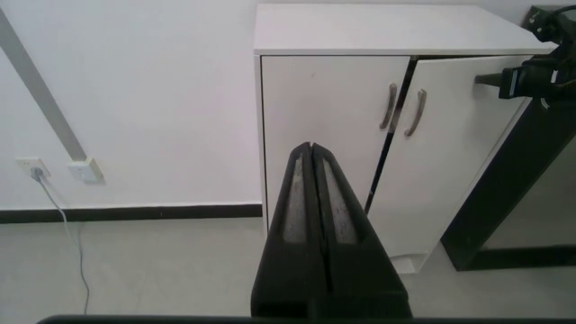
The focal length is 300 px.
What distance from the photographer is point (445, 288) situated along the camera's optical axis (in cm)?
112.4

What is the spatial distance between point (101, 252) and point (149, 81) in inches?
29.49

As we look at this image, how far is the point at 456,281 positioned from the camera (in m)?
1.143

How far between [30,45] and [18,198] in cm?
70.1

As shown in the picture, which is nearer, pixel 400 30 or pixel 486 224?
pixel 400 30

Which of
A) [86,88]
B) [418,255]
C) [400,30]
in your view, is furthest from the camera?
[418,255]

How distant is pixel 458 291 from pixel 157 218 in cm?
125.0

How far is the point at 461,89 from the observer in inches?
23.38

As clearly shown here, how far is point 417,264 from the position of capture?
3.621 ft

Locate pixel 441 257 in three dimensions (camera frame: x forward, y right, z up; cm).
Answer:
(120.2, 63.3, -38.1)

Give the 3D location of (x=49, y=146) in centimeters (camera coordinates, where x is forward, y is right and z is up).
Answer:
(99.6, -81.4, 6.5)

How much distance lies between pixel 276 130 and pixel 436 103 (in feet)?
1.113

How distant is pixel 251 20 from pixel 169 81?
0.304m

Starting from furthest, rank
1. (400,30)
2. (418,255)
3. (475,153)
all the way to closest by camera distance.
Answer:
(418,255) > (475,153) > (400,30)

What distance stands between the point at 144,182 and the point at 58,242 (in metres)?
0.456

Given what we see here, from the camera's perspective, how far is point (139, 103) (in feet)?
2.986

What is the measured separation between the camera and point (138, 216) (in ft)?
4.108

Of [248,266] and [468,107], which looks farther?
[248,266]

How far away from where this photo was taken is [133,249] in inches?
46.45

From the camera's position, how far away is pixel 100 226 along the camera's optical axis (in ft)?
4.078

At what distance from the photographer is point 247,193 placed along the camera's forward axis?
4.011 feet

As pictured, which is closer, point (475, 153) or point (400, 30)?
point (400, 30)

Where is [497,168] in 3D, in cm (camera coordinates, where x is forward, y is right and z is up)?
(90.7, 65.1, -1.1)
